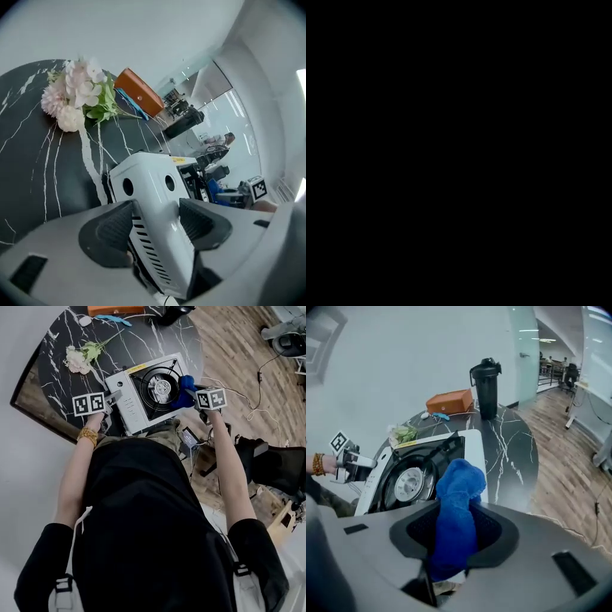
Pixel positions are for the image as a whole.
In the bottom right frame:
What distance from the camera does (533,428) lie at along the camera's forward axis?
46.98 inches

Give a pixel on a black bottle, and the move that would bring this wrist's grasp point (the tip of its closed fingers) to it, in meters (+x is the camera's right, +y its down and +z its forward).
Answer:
(485, 386), offset (0.098, -0.288, 0.137)

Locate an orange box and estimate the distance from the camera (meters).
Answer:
(450, 400), 0.408 meters

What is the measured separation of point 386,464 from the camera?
0.207 m

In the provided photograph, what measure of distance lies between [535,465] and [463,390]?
520 mm

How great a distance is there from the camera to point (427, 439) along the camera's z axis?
0.221 m

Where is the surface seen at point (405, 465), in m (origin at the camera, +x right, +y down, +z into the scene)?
(-0.123, 0.015, 0.190)

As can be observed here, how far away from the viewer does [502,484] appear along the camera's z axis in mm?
192

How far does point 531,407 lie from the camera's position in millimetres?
1510

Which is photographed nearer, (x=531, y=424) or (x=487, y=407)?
(x=487, y=407)

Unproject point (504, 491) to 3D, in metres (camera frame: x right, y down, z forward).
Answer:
(0.100, 0.072, 0.182)

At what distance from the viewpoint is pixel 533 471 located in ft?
0.609

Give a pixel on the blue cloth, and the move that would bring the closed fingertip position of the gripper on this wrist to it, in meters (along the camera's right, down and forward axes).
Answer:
(460, 486), offset (0.011, -0.021, -0.006)

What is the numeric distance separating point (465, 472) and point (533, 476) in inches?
7.33

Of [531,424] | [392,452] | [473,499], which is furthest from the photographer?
[531,424]

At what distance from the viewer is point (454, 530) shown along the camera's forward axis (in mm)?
72

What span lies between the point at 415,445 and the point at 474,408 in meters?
0.368

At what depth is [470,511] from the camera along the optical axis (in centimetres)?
9.1

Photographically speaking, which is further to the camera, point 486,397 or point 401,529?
point 486,397

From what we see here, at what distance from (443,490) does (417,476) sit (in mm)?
83
